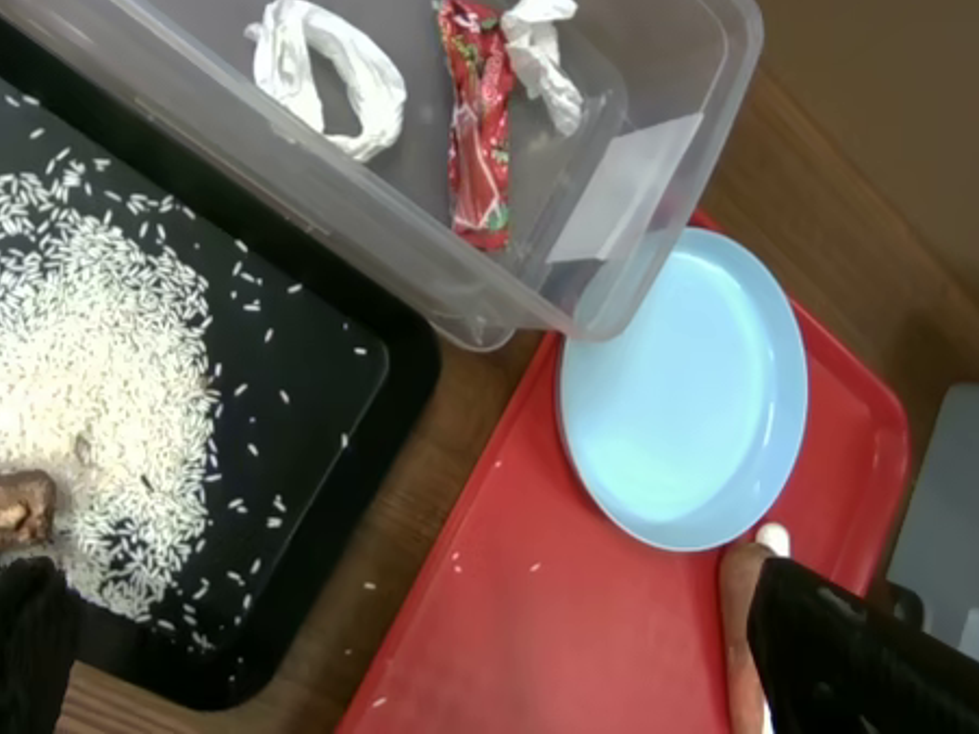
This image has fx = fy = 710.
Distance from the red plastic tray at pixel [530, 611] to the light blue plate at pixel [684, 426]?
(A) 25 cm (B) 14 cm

(B)

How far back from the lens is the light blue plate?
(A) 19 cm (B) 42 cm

(B)

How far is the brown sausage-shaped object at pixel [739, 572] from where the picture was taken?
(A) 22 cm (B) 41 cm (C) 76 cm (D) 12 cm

(B)

